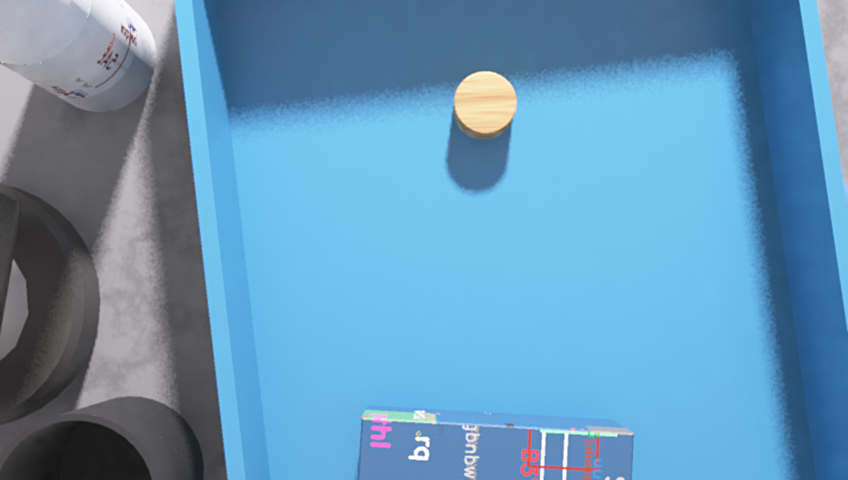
Q1. From this vantage point, how far off is the cylinder at (484, 105)? Use a full sentence.
A1. Along the camera's viewing axis, the cylinder at (484, 105) is 56.2 centimetres out.

Q2. Estimate how far from the lens point (178, 407) is. Use a full sentence.
A2. The range from the camera to point (178, 407) is 57.6 centimetres.

Q3. Less than 70 centimetres from the camera: is that where point (568, 199) is? (yes/no)
A3. yes

